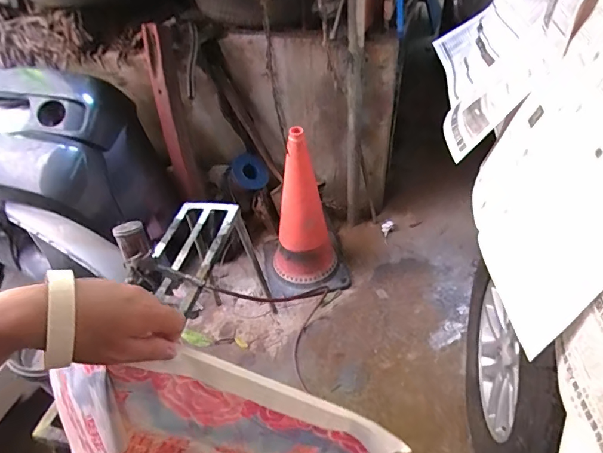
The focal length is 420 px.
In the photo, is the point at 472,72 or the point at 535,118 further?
the point at 472,72

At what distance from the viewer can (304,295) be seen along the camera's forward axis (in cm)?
192.7

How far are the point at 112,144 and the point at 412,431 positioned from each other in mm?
1562

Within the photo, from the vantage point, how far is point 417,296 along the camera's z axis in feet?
6.304

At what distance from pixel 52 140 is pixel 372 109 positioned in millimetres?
1339

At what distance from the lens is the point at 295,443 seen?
18.58 inches

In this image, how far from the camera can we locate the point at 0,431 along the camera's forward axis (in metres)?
1.460

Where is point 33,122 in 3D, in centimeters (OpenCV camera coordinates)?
(-101.6, -39.3, 160.3)

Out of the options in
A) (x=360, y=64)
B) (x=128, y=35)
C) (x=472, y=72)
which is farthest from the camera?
(x=128, y=35)

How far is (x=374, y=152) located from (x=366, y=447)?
5.753 feet

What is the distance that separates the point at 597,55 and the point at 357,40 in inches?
43.37

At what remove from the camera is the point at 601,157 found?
636mm

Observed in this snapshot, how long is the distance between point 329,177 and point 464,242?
0.776 meters

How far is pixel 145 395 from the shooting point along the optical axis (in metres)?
0.426

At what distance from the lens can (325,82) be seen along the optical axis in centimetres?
188.6

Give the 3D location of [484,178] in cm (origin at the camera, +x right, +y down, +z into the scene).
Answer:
(45.4, -11.8, 104.8)

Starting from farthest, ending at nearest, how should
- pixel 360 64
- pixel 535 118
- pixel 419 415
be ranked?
pixel 360 64, pixel 419 415, pixel 535 118

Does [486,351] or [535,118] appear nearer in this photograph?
[535,118]

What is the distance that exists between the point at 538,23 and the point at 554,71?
1.117 ft

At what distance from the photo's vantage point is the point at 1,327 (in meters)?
0.332

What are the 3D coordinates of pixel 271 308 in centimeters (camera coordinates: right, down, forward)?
(-13.6, 36.9, 190.0)

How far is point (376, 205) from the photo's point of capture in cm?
226.4

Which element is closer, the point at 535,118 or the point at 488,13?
the point at 535,118
